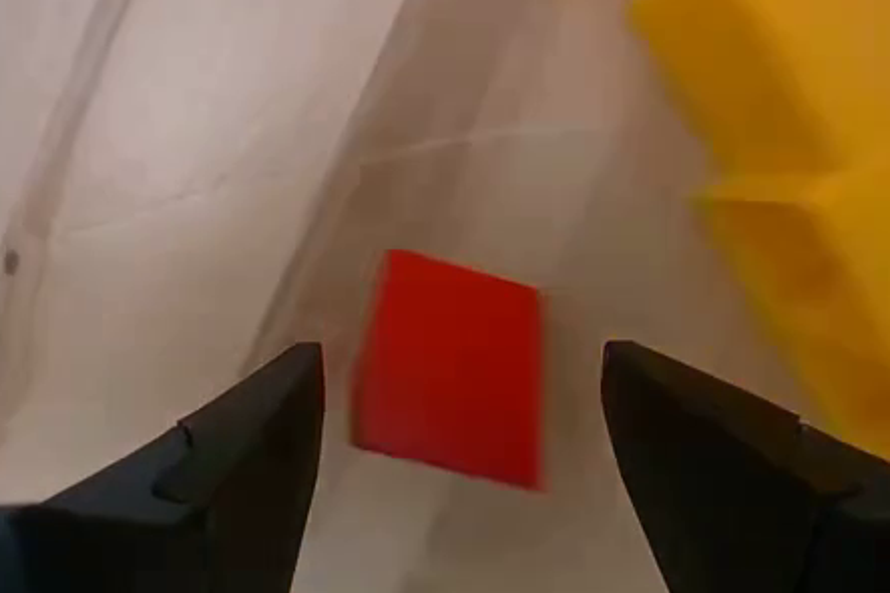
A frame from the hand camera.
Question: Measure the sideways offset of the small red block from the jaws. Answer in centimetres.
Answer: 0.1 centimetres left, roughly.

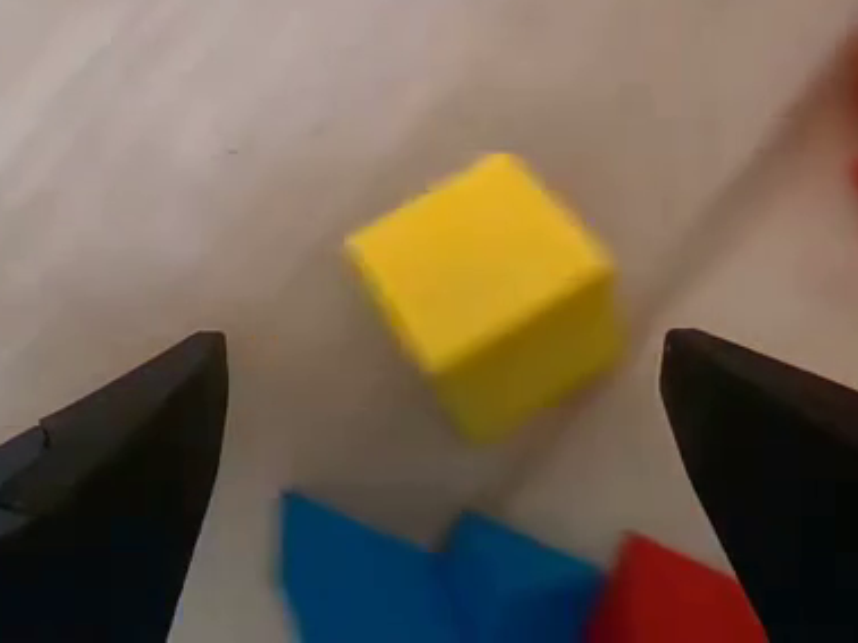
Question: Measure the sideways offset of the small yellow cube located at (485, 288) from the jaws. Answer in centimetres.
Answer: 0.6 centimetres right, roughly.

